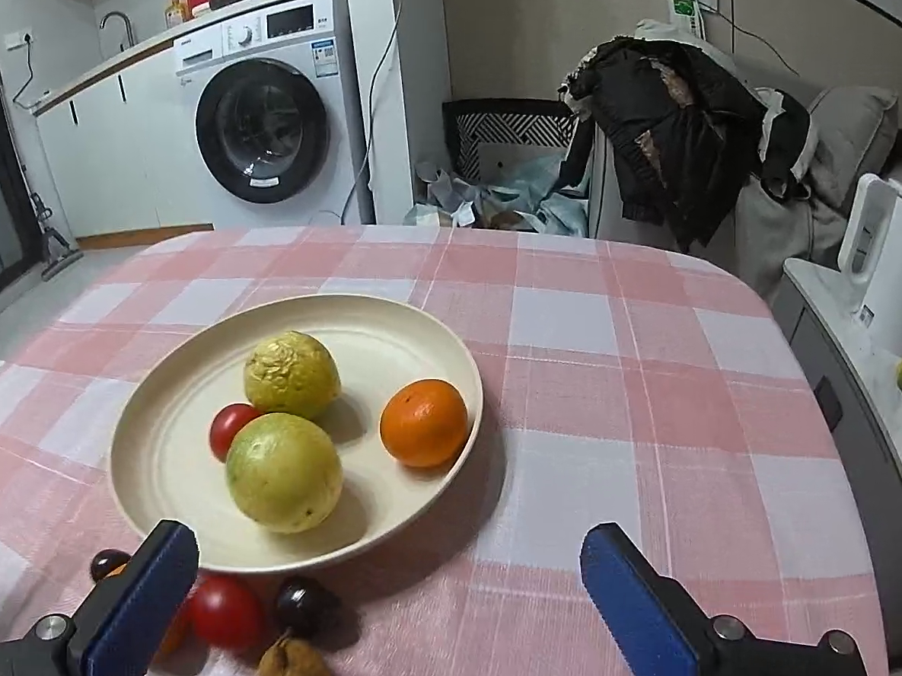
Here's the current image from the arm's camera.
How far is the big orange from me, looking through this camera?
Answer:
7.5 in
Quick check: the big orange wider than 0.9 in?
Answer:
Yes
Which of the two, the plate or the tomato at (238, 410), is further from the camera?
Answer:
The plate
